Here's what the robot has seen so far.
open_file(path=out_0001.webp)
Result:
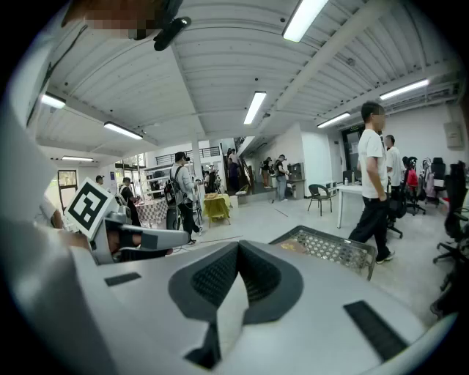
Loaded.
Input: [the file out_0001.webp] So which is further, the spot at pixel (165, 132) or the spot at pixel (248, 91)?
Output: spot at pixel (165, 132)
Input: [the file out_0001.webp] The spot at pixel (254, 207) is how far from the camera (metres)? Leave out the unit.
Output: 3.6
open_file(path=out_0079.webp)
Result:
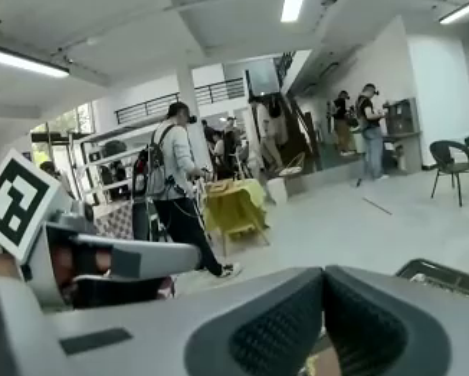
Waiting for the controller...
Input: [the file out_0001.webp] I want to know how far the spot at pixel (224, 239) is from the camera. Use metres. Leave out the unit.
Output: 1.9
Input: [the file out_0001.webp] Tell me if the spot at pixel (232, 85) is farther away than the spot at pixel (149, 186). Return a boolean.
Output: false
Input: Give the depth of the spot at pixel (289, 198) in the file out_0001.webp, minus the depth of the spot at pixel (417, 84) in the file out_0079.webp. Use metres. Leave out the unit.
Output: 1.6
